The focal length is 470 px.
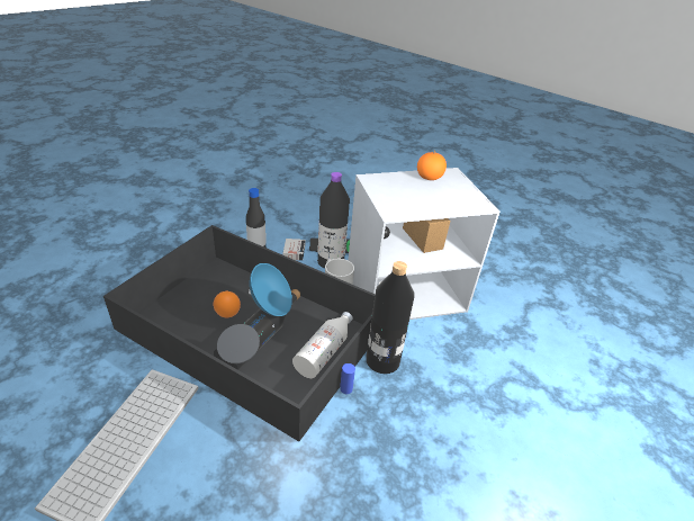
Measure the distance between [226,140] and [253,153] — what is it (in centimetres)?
19.8

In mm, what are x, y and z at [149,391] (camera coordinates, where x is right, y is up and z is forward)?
(-459, -303, 1063)

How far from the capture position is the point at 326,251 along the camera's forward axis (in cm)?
145.7

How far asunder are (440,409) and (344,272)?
48.2cm

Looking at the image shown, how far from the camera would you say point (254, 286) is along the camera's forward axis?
3.948 feet

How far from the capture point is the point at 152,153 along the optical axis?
2.06 m

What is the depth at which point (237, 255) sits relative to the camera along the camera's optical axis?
1.44 metres

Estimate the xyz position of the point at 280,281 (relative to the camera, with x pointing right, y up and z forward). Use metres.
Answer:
(-0.180, -0.058, 1.266)

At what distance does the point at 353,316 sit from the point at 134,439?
0.62 m

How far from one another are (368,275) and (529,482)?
59.8 centimetres

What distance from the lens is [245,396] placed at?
3.390ft

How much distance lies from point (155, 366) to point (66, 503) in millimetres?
353

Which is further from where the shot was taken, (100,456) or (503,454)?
(503,454)

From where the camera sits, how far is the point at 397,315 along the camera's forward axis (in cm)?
105.9

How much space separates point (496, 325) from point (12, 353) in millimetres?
1279

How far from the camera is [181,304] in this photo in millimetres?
1317

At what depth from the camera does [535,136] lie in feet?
8.14

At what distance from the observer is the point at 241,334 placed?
1.12 metres

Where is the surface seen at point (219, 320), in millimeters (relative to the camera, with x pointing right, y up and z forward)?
(-351, -165, 1280)
